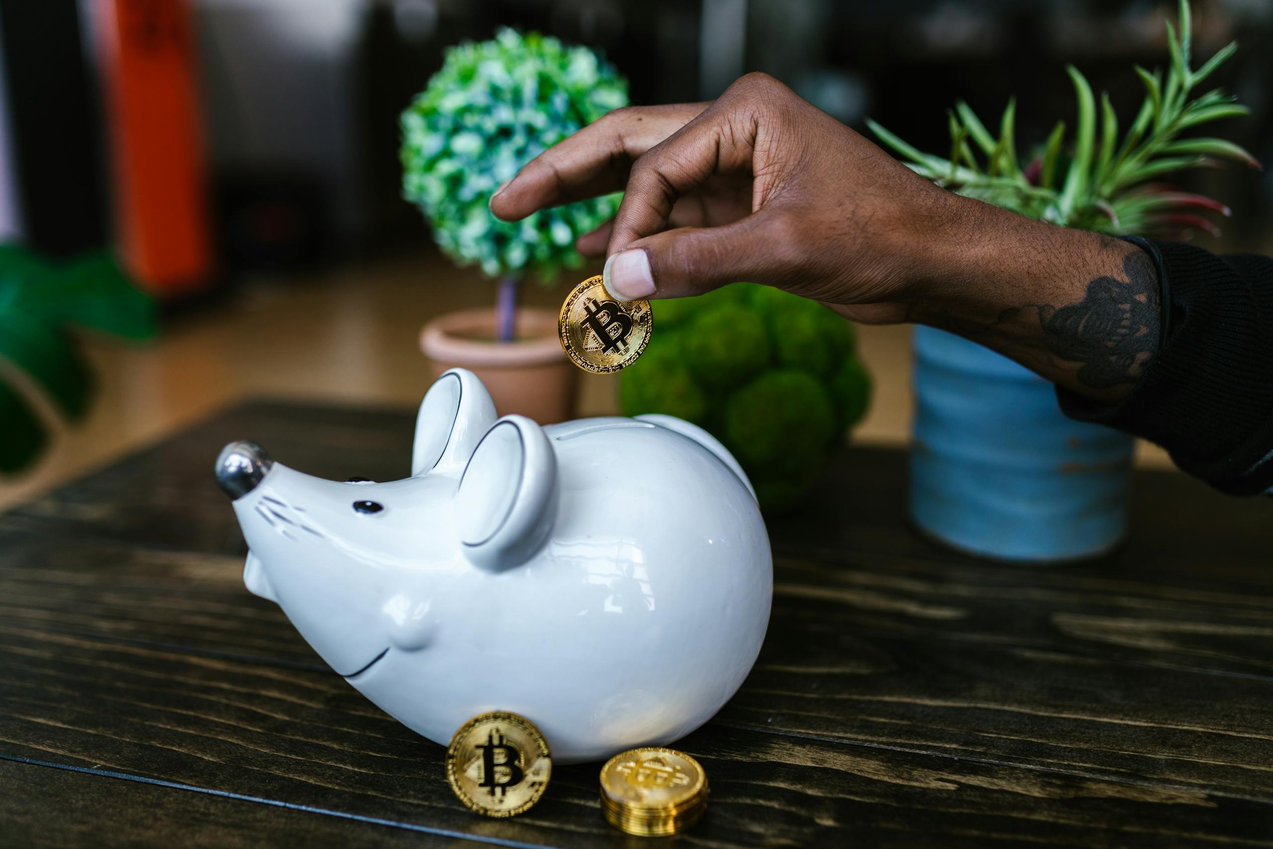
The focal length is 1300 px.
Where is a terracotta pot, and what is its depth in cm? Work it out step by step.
Location: (508, 363)
Edges: (426, 324), (574, 392)
Span in the image = sqrt((574 - 426)^2 + (392 - 324)^2) = 163 px
Physical span ≈ 9.4 cm
Depth = focal length * physical span / span in the image = 1300 * 9.4 / 163 = 75.0 cm
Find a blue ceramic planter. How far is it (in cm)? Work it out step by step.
Location: (1010, 460)
Edges: (915, 373), (1109, 549)
Span in the image = sqrt((1109 - 915)^2 + (549 - 373)^2) = 262 px
Physical span ≈ 14.5 cm
Depth = focal length * physical span / span in the image = 1300 * 14.5 / 262 = 71.9 cm
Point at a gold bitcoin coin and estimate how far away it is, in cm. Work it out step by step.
Location: (653, 791)
Edges: (601, 791), (707, 792)
Span in the image = sqrt((707 - 601)^2 + (792 - 791)^2) = 106 px
Physical span ≈ 4.1 cm
Depth = focal length * physical span / span in the image = 1300 * 4.1 / 106 = 50.3 cm
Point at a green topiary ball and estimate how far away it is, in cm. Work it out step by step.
Location: (754, 379)
Edges: (655, 333), (851, 425)
Span in the image = sqrt((851 - 655)^2 + (425 - 333)^2) = 217 px
Physical span ≈ 12.2 cm
Depth = focal length * physical span / span in the image = 1300 * 12.2 / 217 = 73.1 cm
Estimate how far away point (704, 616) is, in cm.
51.0
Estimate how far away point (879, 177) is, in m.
0.538
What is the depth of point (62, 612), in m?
0.659
